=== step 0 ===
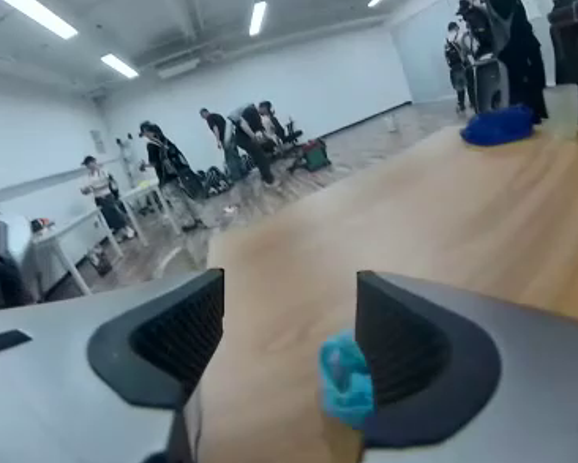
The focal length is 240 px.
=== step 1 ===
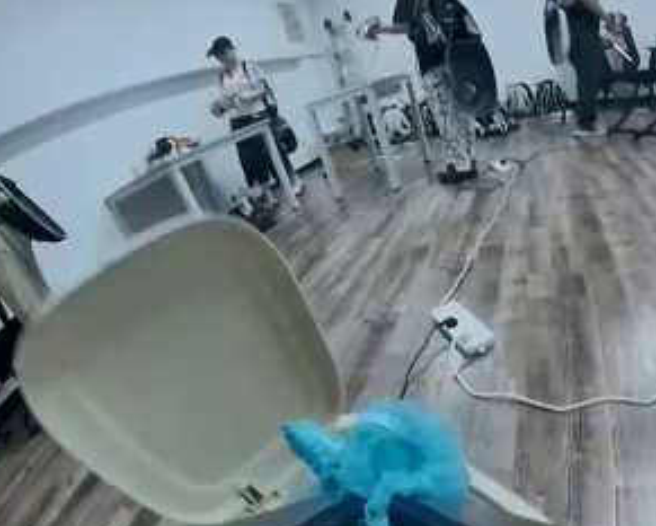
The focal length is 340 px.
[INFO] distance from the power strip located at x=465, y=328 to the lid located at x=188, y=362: 0.82 metres
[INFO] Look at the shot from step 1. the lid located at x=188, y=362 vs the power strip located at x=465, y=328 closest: the lid
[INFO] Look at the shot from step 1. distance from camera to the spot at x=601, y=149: 1.92 metres
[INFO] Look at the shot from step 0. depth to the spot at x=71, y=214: 3.00 metres
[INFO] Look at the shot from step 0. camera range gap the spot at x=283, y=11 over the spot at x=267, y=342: 3.45 metres
